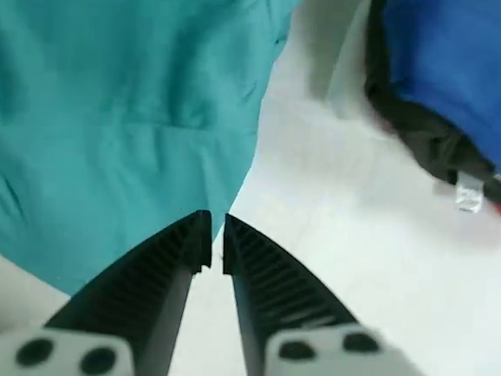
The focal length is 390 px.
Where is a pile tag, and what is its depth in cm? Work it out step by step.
Position in the image: (468, 195)
Opposite edges: (456, 192), (483, 192)
Span in pixels = 483 - 456 = 27 px
Actual span ≈ 1.4 cm
Depth = focal length × actual span / span in pixels = 390 × 1.4 / 27 = 20.2 cm
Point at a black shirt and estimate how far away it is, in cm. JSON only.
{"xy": [427, 138], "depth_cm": 16.7}
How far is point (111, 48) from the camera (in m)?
0.208
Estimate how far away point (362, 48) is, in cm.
20.2
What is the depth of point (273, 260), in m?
0.108
